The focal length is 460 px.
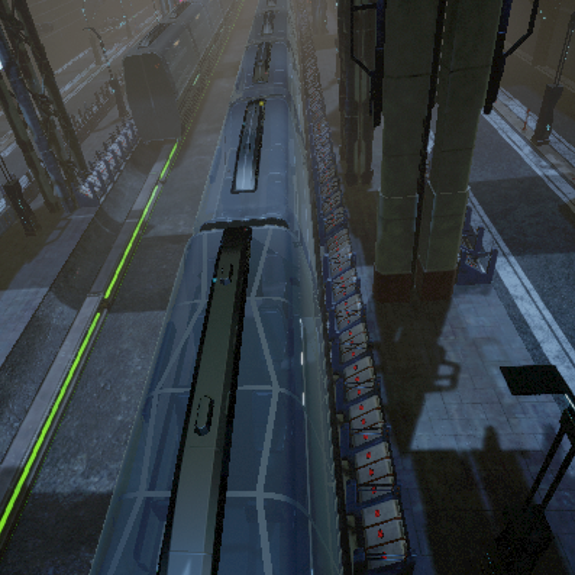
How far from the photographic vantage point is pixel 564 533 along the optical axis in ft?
30.4

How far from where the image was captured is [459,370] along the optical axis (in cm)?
1234

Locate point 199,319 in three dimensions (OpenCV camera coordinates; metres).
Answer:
(-1.65, 0.57, 8.37)

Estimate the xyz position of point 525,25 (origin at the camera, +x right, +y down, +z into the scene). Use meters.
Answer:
(15.60, -17.51, 32.27)

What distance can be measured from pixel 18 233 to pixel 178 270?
315 inches

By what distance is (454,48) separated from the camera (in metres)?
9.83

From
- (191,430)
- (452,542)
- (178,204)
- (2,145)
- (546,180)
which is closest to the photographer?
(191,430)

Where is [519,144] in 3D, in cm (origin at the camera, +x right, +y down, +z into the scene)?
(1026, -648, 2187)

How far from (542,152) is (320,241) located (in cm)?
1131

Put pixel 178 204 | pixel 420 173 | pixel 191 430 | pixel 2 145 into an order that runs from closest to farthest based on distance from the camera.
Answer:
pixel 191 430 < pixel 420 173 < pixel 178 204 < pixel 2 145

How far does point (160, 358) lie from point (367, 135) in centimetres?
1451

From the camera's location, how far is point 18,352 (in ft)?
46.8

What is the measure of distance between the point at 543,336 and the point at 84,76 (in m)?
44.0

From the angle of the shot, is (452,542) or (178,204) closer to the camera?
(452,542)

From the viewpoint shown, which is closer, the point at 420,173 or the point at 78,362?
the point at 420,173

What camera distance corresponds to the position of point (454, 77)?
10.2 metres

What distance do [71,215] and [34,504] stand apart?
44.0ft

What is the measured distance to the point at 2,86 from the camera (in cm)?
1710

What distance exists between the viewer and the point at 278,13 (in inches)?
1128

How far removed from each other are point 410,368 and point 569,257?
706cm

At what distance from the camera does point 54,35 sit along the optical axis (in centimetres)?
4458

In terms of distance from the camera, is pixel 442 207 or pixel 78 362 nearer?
pixel 442 207

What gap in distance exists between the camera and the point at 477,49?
987 centimetres
